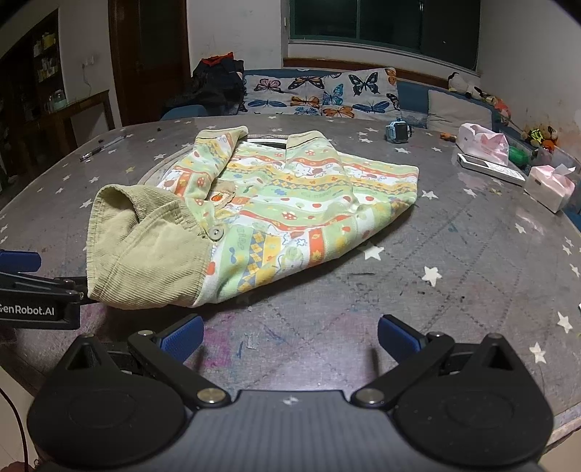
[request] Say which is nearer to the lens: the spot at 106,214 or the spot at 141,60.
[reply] The spot at 106,214.
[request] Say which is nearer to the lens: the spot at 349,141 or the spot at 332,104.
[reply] The spot at 349,141.
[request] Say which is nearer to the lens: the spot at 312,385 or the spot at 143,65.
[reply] The spot at 312,385.
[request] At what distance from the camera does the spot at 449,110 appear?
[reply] Approximately 1.60 metres.
